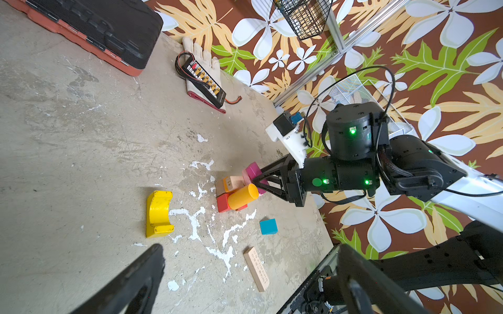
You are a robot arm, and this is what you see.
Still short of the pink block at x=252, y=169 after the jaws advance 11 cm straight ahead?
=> Yes
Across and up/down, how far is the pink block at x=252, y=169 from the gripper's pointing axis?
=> Right: 0.8 cm, then down: 10.0 cm
